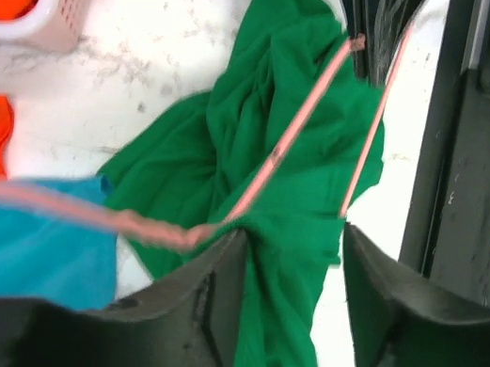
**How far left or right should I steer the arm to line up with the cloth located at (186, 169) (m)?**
Left by 0.110 meters.

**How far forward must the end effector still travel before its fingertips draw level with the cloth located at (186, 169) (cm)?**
Roughly 17.0 centimeters.

